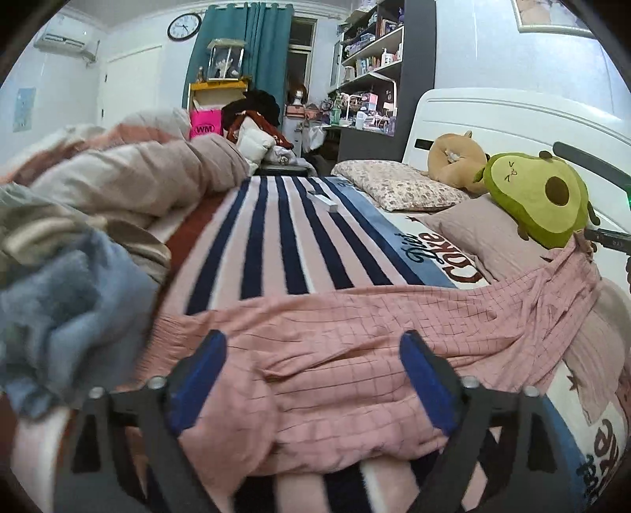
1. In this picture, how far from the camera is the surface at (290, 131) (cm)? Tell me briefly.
Depth: 247.9 centimetres.
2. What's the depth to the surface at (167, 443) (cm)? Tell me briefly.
4.5 centimetres or so.
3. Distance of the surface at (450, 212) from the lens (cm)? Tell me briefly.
Estimated at 57.6 centimetres.
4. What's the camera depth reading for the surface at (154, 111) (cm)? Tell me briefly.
Looks like 46.5 centimetres.
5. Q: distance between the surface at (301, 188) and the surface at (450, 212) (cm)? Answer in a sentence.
I get 55.0 centimetres.
